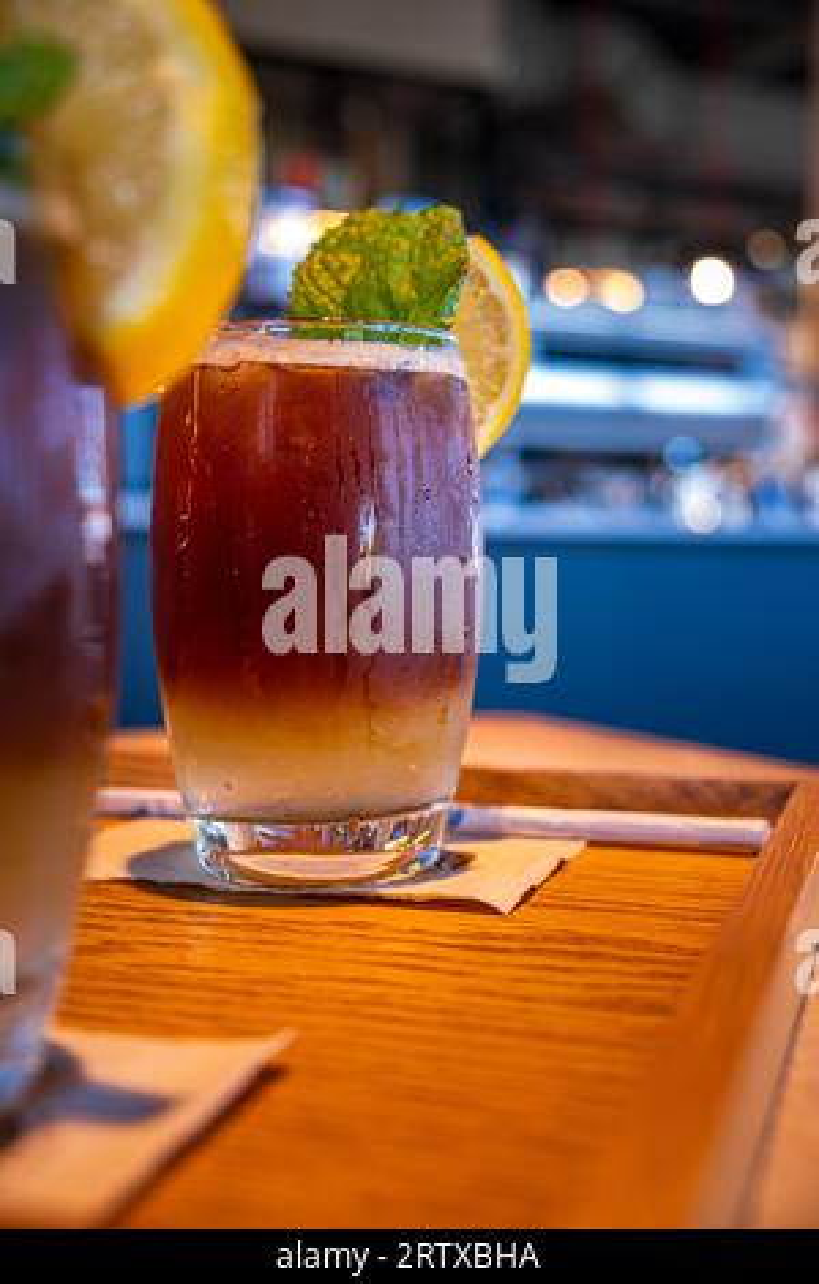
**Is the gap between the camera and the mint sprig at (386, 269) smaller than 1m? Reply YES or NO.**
YES

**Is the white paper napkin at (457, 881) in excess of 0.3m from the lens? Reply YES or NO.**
YES

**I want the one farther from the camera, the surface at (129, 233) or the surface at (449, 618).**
surface at (449, 618)

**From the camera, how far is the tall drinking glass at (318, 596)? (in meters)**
0.556

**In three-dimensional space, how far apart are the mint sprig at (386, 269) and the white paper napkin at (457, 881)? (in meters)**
0.136

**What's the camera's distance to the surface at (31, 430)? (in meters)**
0.406

